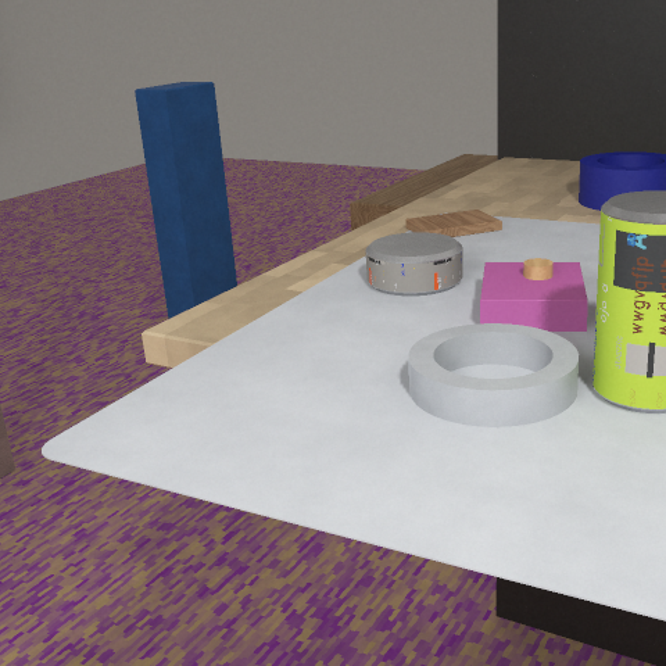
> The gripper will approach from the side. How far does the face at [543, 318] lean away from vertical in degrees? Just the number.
0
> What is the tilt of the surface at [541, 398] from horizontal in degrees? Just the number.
90
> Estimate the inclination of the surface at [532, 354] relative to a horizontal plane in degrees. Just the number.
90
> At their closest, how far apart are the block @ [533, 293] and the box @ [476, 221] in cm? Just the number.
17
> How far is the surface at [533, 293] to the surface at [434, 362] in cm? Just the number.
15
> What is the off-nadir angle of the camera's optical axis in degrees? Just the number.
69
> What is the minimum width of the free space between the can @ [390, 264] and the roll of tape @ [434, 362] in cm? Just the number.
13
